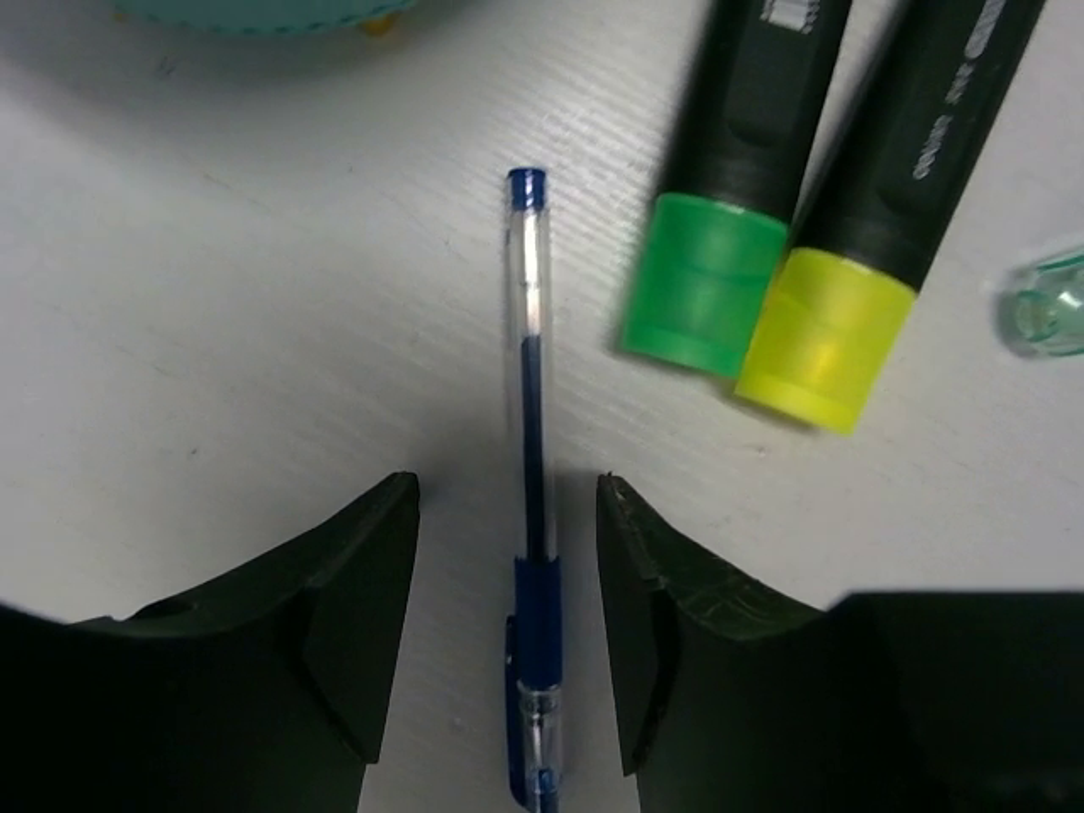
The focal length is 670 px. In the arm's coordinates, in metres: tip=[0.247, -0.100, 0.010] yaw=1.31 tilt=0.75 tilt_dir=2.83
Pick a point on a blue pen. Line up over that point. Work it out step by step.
Blue pen: pixel (532, 636)
Going straight down, the gripper lands at: (505, 485)
Gap right in the image: about 0.006 m
Gap up in the image: about -0.034 m
Image right, in the arm's axes = (cos(yaw), sin(yaw)) = (cos(1.31), sin(1.31)) = (0.258, 0.966)
Image up, in the arm's axes = (-sin(yaw), cos(yaw)) = (-0.966, 0.258)
Move = gap right * image right + gap up * image up = 0.006 * (0.258, 0.966) + (-0.034) * (-0.966, 0.258) = (0.034, -0.003) m
Target = tip + move = (0.247, -0.100) + (0.034, -0.003) = (0.281, -0.103) m
Length of the move = sqrt(0.034^2 + (-0.003)^2) = 0.034 m
Lined up before moving (within 0.02 m)? 0.034 >= 0.02, so no
